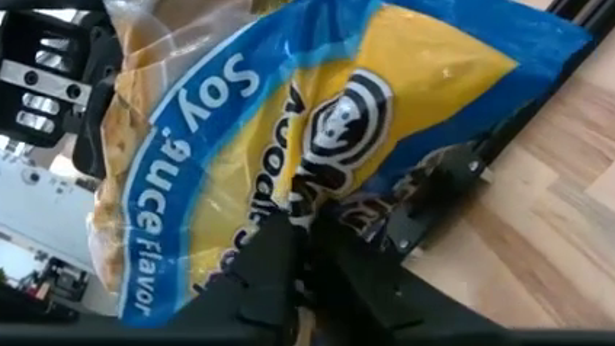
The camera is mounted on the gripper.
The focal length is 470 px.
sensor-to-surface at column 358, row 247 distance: 9 cm
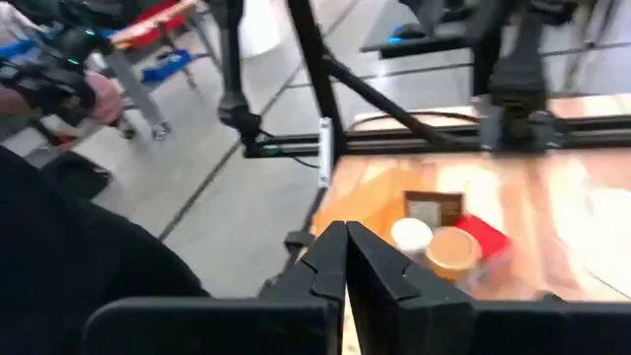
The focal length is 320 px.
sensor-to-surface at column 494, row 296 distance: 42 cm
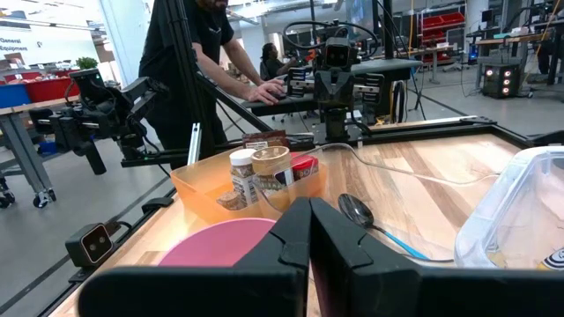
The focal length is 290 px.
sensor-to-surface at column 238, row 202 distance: 44 cm
